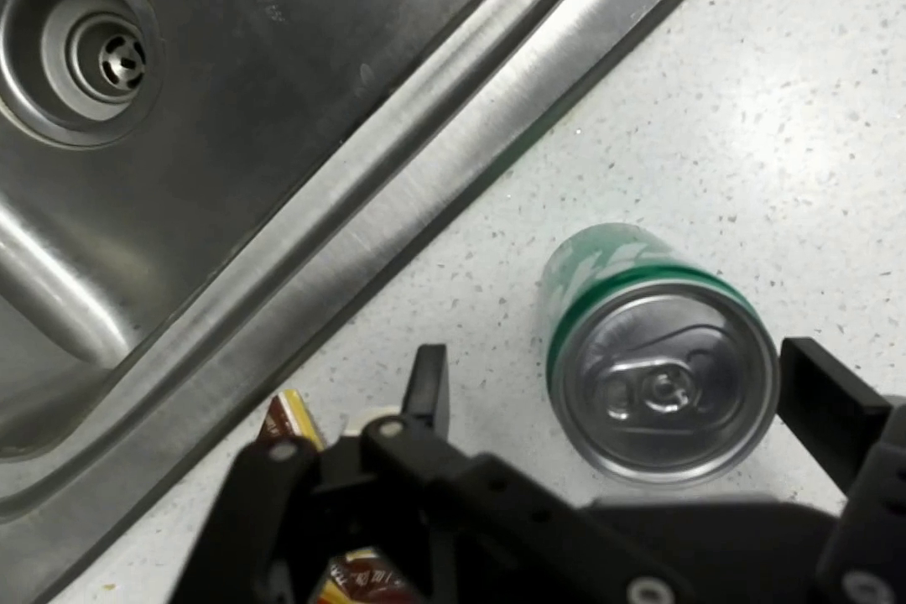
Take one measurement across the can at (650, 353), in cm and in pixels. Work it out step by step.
True size ≈ 5.3 cm
Endpoints: (545, 366), (771, 339)
Apparent size = √((771 − 545)² + (366 − 339)²) = 228 px
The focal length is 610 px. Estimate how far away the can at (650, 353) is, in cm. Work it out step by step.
Depth = focal length × true size / apparent size = 610 × 5.3 / 228 = 14.2 cm
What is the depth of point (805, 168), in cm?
23.2
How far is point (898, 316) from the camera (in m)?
0.24
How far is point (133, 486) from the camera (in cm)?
27.6
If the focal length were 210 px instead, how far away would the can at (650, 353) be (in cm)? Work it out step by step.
Depth = focal length × true size / apparent size = 210 × 5.3 / 228 = 4.9 cm
